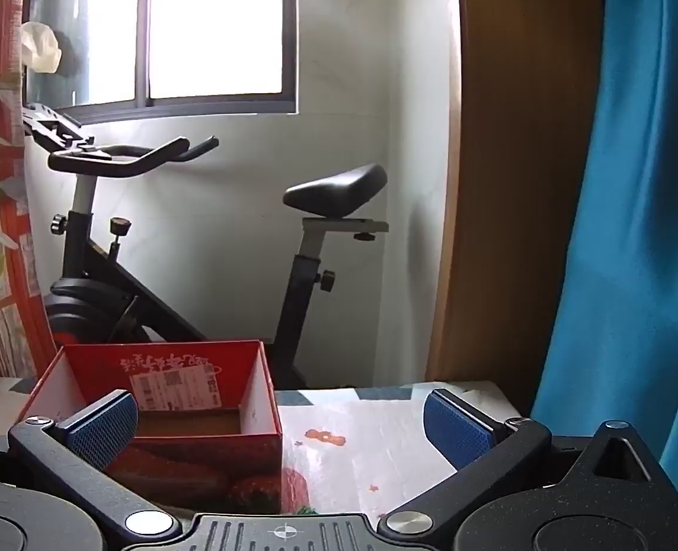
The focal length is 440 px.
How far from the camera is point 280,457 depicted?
457 mm

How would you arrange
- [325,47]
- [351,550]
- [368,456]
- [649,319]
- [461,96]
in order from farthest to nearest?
[325,47], [461,96], [368,456], [649,319], [351,550]

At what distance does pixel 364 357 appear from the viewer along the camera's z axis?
151.9cm

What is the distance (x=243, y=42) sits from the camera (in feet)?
4.357

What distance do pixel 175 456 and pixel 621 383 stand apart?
0.503 metres

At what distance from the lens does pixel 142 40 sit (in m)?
1.286

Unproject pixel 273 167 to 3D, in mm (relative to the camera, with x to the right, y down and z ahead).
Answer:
(-198, -334, 1337)

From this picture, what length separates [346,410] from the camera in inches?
28.32

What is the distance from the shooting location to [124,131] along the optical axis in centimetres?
126.6

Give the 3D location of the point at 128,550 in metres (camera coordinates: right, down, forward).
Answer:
(-0.027, 0.037, 0.047)

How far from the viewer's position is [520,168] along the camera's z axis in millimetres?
753

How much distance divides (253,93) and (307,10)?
33.2 cm

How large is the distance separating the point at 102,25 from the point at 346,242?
1.207 m

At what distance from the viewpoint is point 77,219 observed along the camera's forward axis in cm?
101.2

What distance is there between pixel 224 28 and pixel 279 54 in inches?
8.41

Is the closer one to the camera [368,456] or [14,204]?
[368,456]

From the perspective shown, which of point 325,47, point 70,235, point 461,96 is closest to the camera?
point 461,96

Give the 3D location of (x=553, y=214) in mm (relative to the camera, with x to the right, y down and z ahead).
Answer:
(415, -117, 779)

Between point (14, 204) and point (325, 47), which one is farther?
point (325, 47)

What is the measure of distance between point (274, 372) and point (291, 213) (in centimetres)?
49.9

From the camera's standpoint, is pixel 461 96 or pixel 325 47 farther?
pixel 325 47

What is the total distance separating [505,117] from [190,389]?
2.332 ft

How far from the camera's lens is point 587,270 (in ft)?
1.646
